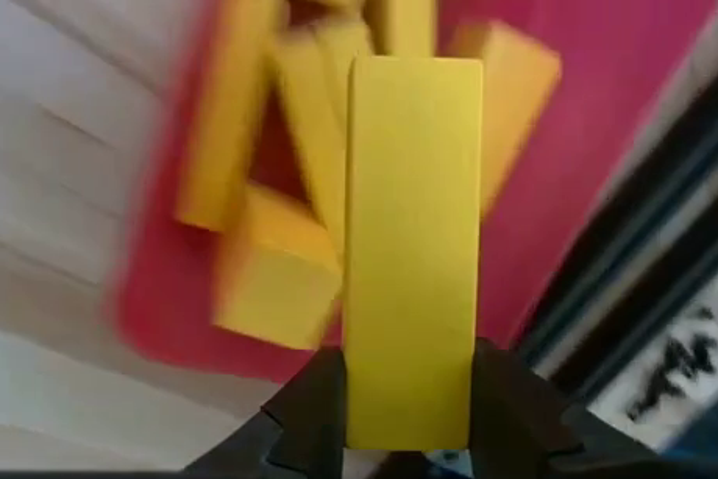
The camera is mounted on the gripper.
Give the true size of the yellow block near <412, 248> along its longest axis.
a) 4 centimetres
b) 7 centimetres
b)
What does the yellow block near <412, 248> measure across?
a) 1 centimetre
b) 2 centimetres
b)
Judging from the image, how far is the yellow block near <412, 248> from the red tray near <620, 39>?
a) 13 centimetres
b) 31 centimetres
c) 20 centimetres
d) 8 centimetres
a)
